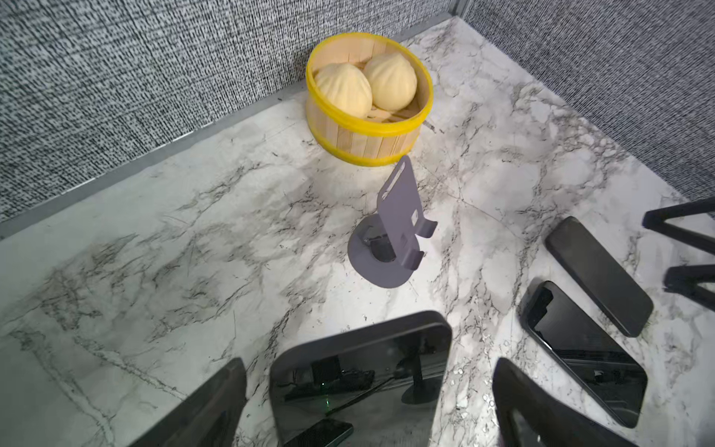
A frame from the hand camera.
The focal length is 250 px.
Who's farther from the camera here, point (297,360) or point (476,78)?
point (476,78)
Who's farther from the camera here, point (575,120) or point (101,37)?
point (575,120)
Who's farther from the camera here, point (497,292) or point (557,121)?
point (557,121)
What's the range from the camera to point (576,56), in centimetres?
47.7
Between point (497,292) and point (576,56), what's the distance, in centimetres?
48.7
